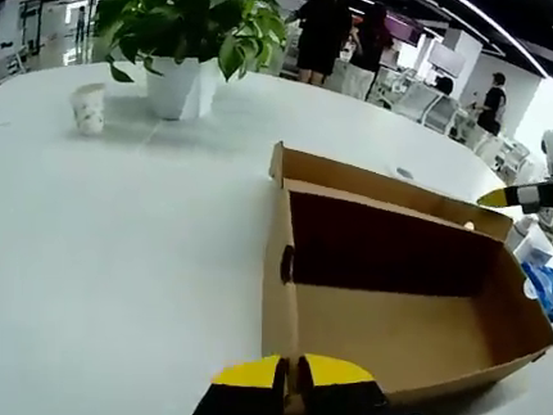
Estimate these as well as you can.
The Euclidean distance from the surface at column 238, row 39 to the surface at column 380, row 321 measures 476 millimetres.
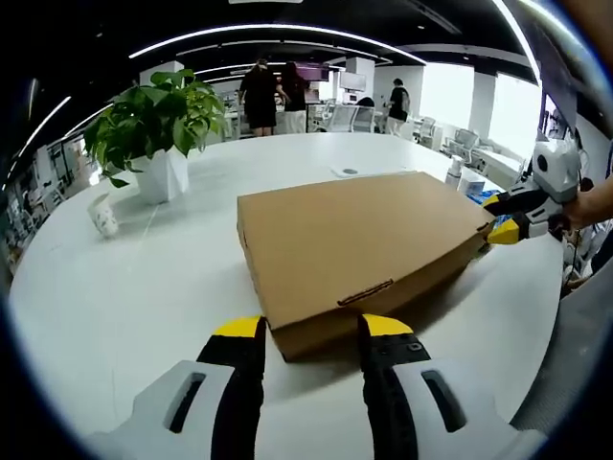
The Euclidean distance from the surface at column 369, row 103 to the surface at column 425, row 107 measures 3079 millimetres.
